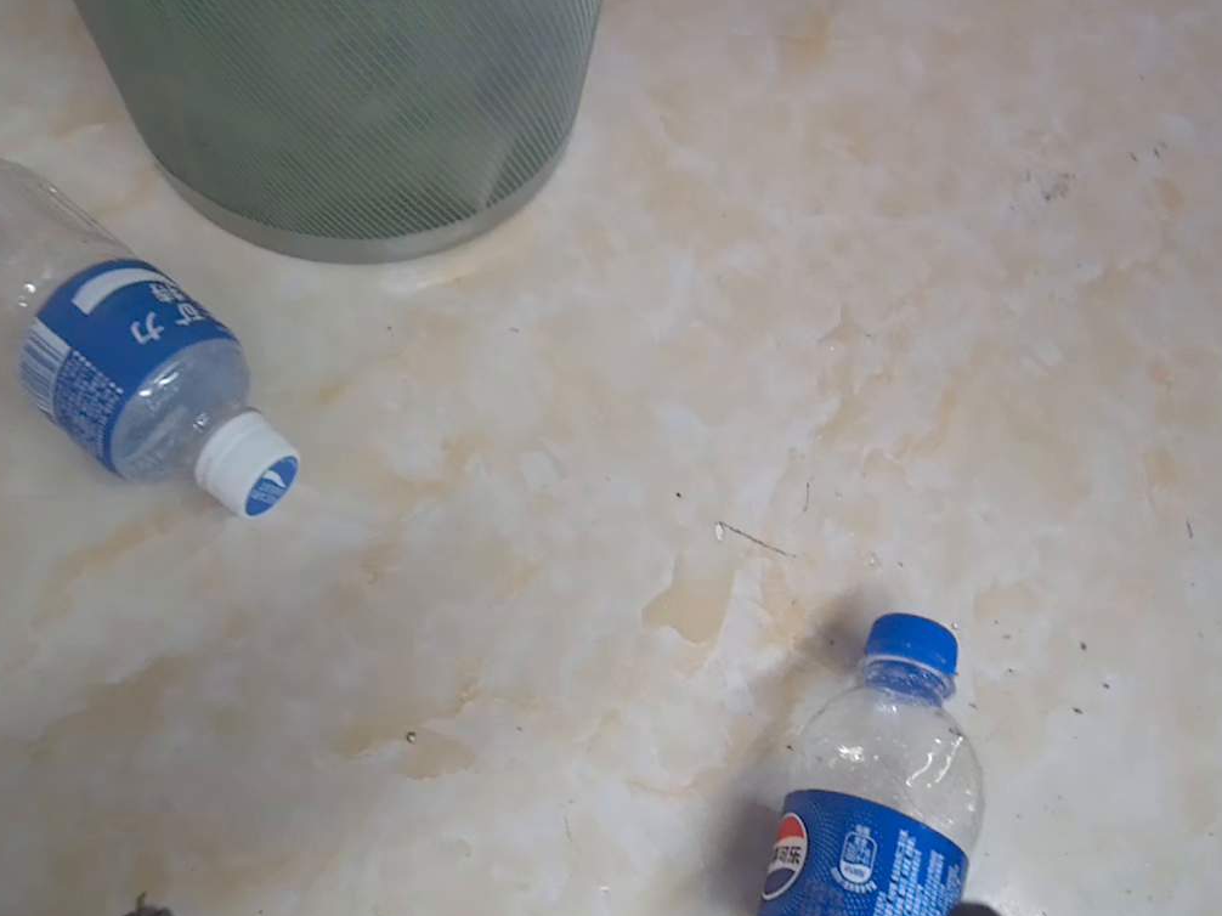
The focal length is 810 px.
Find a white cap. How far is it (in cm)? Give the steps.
Pixel: (245, 467)
Endpoints: (215, 497), (279, 434)
Size in the image = √((279 - 215)² + (497 - 434)²) = 90 px
Real size ≈ 2.9 cm
Depth = focal length × real size / size in the image = 810 × 2.9 / 90 = 26.1 cm
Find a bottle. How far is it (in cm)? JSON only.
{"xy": [877, 826], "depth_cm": 24.4}
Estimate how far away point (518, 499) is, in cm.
32.9
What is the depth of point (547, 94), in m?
0.328
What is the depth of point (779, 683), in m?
0.313
